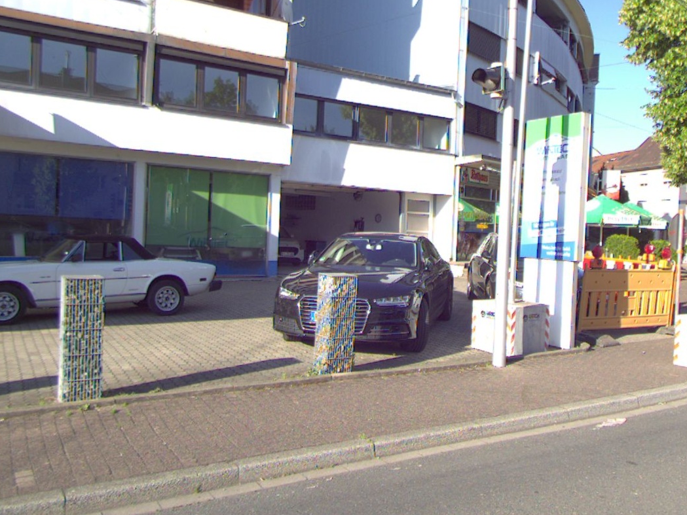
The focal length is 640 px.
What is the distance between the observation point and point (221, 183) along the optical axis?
58.3 feet

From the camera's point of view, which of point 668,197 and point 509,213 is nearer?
point 509,213

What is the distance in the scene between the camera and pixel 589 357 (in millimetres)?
7689

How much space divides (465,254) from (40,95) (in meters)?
13.3

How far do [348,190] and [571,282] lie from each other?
15.3 meters

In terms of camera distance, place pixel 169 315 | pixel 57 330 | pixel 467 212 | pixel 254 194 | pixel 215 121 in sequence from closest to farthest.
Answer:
1. pixel 57 330
2. pixel 169 315
3. pixel 215 121
4. pixel 254 194
5. pixel 467 212

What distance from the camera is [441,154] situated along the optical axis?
21.1 metres

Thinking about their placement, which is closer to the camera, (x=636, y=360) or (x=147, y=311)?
(x=636, y=360)

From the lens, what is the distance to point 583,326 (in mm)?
9525

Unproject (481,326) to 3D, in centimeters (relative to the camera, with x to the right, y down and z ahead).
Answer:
(178, 86, 822)

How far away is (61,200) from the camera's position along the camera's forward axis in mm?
15902

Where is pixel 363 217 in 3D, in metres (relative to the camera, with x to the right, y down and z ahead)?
(0.78, -1.45, 24.25)

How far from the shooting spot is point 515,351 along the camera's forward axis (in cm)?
771

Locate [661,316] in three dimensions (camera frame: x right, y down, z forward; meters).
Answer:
(5.31, 0.95, 10.48)

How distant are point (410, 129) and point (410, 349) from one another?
1571 centimetres

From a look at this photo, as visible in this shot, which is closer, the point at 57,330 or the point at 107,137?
the point at 57,330

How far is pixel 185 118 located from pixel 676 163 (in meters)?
12.8

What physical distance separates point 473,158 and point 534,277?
507 inches

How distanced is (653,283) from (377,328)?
5.46 meters

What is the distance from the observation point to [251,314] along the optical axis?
34.2 ft

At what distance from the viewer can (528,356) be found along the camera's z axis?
7600mm

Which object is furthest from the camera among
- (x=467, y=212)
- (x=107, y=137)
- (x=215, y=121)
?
(x=467, y=212)

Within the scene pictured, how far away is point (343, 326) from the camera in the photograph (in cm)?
653
